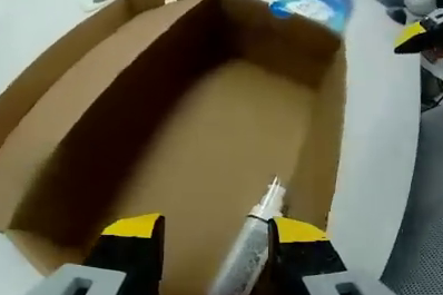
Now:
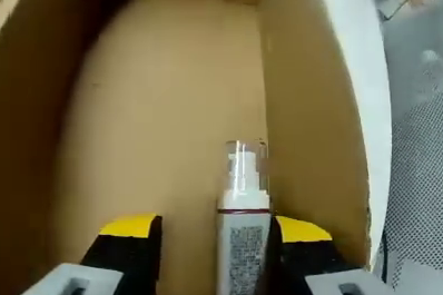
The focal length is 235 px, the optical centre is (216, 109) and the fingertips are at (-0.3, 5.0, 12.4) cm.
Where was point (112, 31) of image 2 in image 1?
[203, 85]
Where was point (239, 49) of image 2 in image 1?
[295, 119]
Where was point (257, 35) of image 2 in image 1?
[309, 112]
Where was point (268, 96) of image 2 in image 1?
[300, 161]
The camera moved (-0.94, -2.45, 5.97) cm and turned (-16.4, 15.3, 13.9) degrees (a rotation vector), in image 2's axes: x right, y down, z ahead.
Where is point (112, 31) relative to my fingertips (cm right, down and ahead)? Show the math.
Match in image 1: (203, 85)
Lens distortion: too large to triangulate
Depth ≈ 17.7 cm
Right of the camera ≈ -8.8 cm
Down from the camera ≈ -6.5 cm
Offset = (right, down, depth) - fingertips = (-8.8, -6.5, 17.7) - (-0.3, 5.0, 12.4) = (-8.5, -11.5, 5.3) cm
Would the fingertips close on that exact spot? no
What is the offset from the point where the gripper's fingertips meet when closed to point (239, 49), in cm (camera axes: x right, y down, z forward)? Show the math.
Match in image 1: (295, 119)
Lens distortion: too large to triangulate
Depth ≈ 19.7 cm
Right of the camera = (x - centre x) * depth / focal length = (239 - 216) * 19.7 / 235 = 1.9 cm
Down from the camera = (y - centre y) * depth / focal length = (49 - 109) * 19.7 / 235 = -5.0 cm
Offset = (right, down, depth) - fingertips = (1.9, -5.0, 19.7) - (-0.3, 5.0, 12.4) = (2.2, -10.0, 7.3) cm
Would the fingertips close on that exact spot? no
